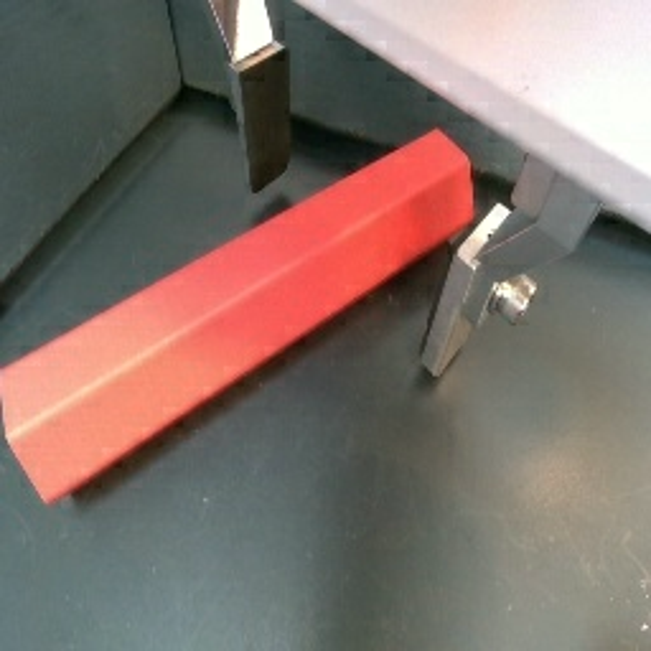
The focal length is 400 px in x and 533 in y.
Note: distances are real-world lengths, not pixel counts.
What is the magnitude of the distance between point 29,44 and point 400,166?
15.3 cm

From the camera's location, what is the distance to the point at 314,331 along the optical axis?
14.3cm

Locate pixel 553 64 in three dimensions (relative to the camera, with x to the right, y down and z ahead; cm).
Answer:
(3.7, -3.1, 6.2)

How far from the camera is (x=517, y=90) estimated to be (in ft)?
0.208

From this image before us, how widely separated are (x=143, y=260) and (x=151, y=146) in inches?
2.37

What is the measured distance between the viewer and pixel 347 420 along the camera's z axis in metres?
0.127

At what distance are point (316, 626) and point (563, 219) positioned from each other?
0.308 ft

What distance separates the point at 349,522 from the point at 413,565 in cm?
1.9

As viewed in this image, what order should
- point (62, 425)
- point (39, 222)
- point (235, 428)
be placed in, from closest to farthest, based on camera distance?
point (62, 425) < point (235, 428) < point (39, 222)

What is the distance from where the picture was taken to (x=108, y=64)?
7.06 inches

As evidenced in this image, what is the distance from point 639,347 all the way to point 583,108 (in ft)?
0.362

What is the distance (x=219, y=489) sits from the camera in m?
0.117

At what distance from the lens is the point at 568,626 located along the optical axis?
0.099m

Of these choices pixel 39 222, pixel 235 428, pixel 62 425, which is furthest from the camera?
pixel 39 222

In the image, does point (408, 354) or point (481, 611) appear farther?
point (408, 354)

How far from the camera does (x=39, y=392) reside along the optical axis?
3.88 inches

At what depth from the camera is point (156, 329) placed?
10.7 cm

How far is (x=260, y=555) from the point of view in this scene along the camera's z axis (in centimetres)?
10.8

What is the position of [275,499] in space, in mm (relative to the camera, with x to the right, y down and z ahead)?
(-12, 37, 115)

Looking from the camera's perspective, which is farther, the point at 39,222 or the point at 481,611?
the point at 39,222

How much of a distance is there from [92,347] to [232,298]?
38 mm

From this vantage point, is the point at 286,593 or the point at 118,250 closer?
the point at 286,593

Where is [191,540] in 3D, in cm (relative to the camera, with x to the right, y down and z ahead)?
(-3.5, 4.4, 11.0)
